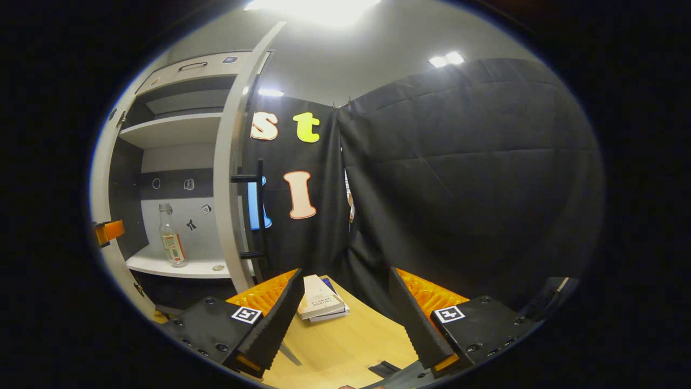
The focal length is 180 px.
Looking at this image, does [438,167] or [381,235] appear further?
[381,235]

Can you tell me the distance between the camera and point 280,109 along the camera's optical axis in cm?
92.9

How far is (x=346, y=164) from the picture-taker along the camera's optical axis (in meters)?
1.108

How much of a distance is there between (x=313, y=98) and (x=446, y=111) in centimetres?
100.9

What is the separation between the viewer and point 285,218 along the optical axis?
0.894 meters

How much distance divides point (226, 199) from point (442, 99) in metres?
0.827

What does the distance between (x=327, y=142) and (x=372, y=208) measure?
1.959ft

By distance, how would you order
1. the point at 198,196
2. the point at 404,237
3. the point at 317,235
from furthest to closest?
the point at 317,235 → the point at 404,237 → the point at 198,196

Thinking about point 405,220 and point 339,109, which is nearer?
point 405,220

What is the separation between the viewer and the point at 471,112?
461 mm

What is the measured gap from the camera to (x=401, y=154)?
0.751 meters

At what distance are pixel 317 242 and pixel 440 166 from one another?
822 mm

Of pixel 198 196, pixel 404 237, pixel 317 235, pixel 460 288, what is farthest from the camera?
pixel 317 235

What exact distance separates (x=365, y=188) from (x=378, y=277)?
2.009ft

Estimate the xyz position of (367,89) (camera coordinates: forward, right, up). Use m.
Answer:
(1.107, 0.165, 0.973)

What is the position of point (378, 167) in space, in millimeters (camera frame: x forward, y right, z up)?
(873, 165, 185)

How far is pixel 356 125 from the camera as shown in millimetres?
1005

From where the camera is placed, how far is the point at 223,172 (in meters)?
0.119

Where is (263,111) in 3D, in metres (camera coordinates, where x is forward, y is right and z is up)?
(0.851, -0.516, 0.614)

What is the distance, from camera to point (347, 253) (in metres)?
1.128

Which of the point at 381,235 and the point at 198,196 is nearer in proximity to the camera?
the point at 198,196

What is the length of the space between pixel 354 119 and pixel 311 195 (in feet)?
2.054

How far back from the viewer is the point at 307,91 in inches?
43.01
